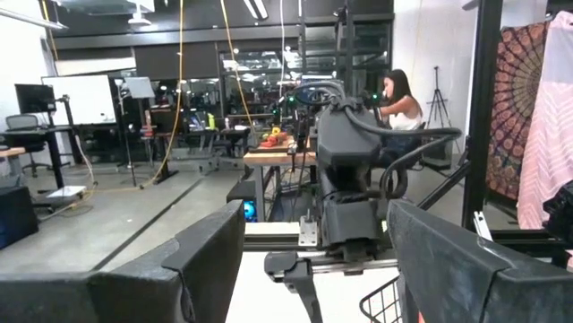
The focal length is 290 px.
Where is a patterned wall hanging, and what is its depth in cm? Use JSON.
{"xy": [519, 99], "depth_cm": 276.0}
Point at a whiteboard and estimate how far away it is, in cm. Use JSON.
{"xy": [85, 97], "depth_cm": 406.8}
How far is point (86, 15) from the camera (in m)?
4.602
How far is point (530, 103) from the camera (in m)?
2.640
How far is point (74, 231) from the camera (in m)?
2.972
